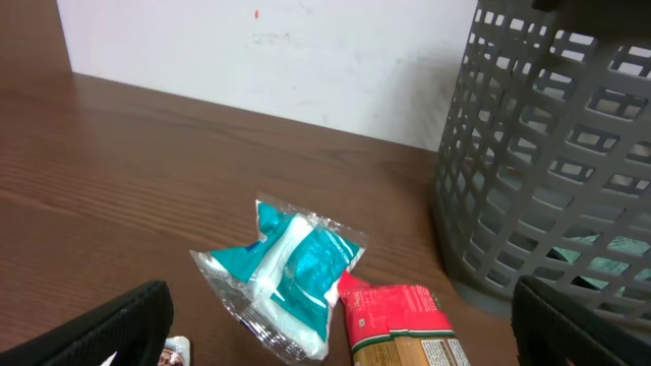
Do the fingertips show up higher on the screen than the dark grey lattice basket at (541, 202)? No.
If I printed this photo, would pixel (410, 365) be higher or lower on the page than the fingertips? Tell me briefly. Pixel (410, 365) is lower in the photo.
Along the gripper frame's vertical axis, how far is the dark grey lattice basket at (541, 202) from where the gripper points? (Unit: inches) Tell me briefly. You'd move 1.6 in down.
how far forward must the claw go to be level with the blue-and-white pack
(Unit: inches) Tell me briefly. 4.1 in.
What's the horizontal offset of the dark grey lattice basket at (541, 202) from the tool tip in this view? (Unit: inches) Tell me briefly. That's 5.8 in right.
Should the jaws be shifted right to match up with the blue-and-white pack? No
